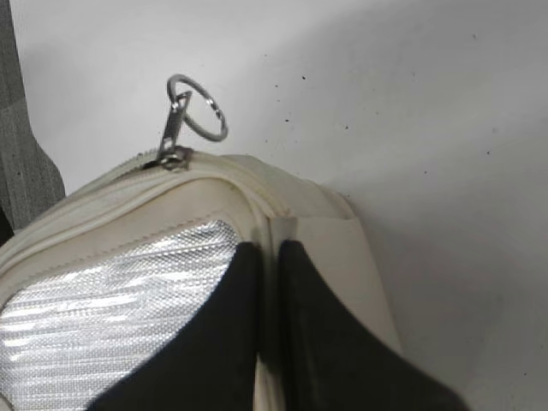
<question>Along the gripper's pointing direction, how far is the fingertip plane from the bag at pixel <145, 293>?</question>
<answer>0.7cm</answer>
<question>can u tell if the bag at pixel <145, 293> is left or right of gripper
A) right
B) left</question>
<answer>B) left</answer>
